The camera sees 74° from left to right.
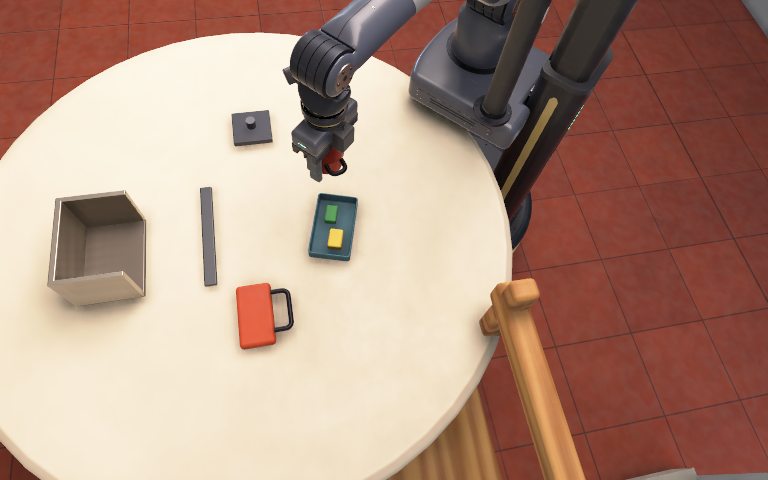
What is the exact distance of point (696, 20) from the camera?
8.823 ft

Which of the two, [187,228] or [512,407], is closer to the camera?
[187,228]

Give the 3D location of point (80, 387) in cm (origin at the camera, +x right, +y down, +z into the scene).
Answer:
(-56.7, 27.5, 95.4)

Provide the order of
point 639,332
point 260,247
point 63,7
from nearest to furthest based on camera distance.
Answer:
point 260,247
point 639,332
point 63,7

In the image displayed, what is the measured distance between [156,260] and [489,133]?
79.5 centimetres

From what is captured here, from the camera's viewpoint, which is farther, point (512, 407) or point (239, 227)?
point (512, 407)

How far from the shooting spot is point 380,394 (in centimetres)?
98.9

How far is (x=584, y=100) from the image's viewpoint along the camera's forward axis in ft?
3.723

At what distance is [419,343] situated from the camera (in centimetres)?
103.9

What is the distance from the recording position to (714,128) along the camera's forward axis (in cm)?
236.6

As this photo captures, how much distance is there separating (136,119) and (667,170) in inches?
82.54

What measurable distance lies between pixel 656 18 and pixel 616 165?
103.0 centimetres

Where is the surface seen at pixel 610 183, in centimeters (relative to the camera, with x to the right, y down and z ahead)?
(96.9, -24.2, 218.4)

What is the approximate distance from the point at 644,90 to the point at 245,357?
2.293m

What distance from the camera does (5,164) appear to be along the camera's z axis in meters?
1.148

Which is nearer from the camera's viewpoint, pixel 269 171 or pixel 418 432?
pixel 418 432

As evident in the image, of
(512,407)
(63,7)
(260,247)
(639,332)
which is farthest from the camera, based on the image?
(63,7)

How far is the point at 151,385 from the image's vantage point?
37.97 inches

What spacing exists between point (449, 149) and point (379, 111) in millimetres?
204

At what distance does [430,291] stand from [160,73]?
0.877 metres

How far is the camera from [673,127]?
2350 millimetres

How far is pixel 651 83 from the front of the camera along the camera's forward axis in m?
2.463

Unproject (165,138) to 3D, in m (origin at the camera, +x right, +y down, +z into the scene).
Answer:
(-0.518, -0.241, 1.211)
